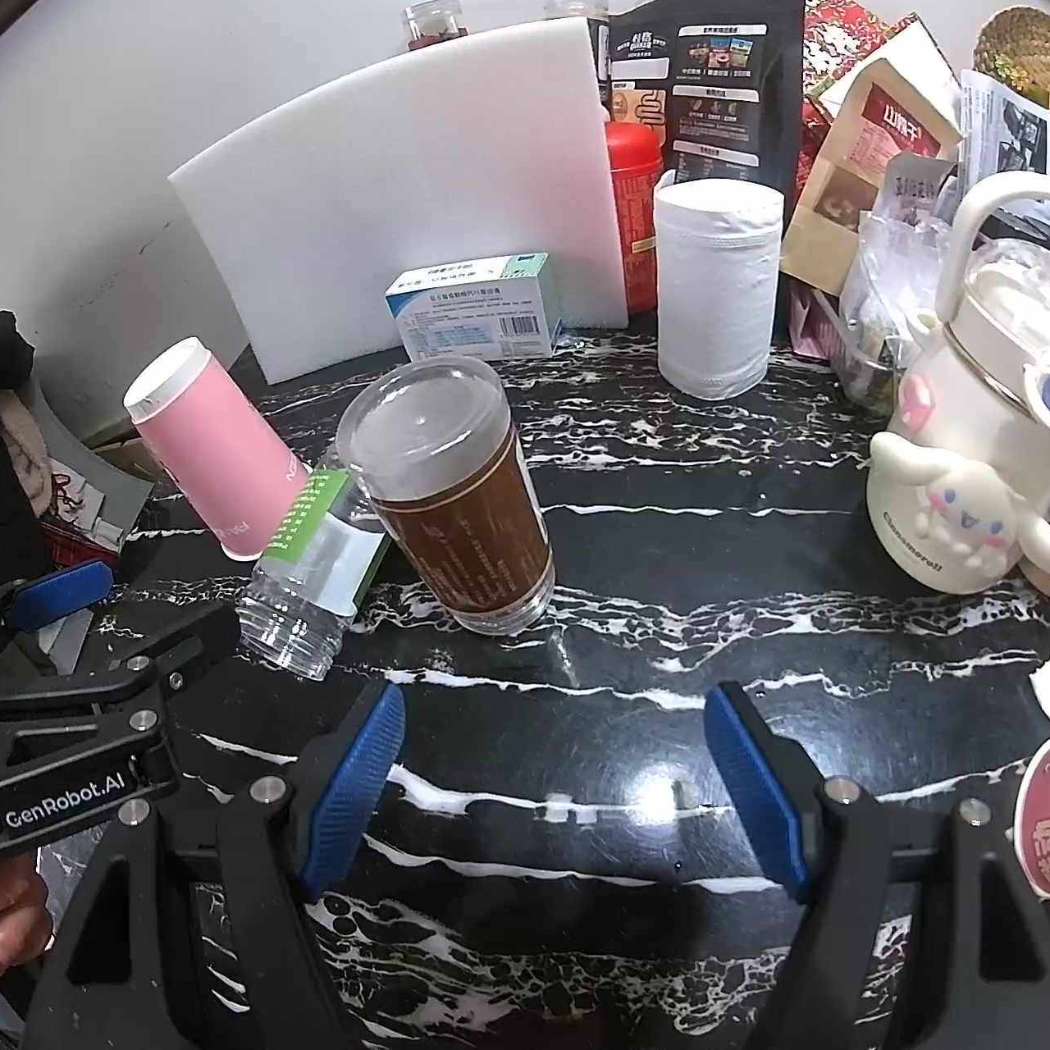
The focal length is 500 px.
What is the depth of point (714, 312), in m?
0.259
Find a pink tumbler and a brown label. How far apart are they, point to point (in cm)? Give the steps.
Pink tumbler: at (212, 440), depth ≈ 23.8 cm
Brown label: at (476, 540), depth ≈ 17.9 cm
Difference across the image ≈ 18.0 cm
Depth difference = 23.8 - 17.9 = 5.9 cm
Distance = √(difference across the image² + depth difference²) = √(18.0² + 5.9²) = 18.9 cm
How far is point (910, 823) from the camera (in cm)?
6.2
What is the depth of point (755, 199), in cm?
21.0
